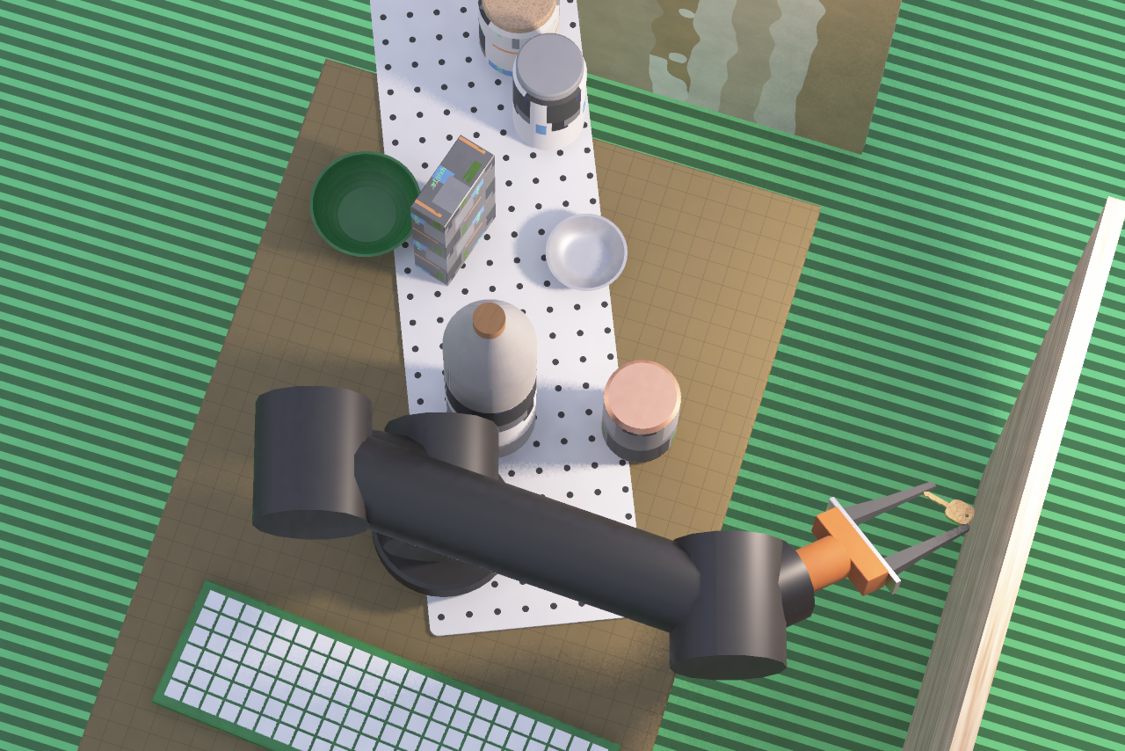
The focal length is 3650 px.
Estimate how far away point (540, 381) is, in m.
3.615
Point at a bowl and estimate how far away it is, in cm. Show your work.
Location: (364, 203)
Edges: (352, 255), (374, 151)
Apparent size = √((374 - 352)² + (255 - 151)²) = 106 px
Actual size ≈ 10.7 cm
Depth = focal length · actual size / apparent size = 3650 · 10.7 / 106 = 368.4 cm
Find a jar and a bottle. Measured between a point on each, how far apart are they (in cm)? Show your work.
Jar: at (549, 91), depth ≈ 354.6 cm
Bottle: at (492, 368), depth ≈ 335.0 cm
Gap in the image plane ≈ 27.4 cm
Depth gap = 354.6 - 335.0 = 19.6 cm
Straight-line distance = √(gap in the image plane² + depth gap²) = √(27.4² + 19.6²) = 33.7 cm
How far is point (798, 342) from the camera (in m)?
4.423
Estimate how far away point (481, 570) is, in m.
3.522
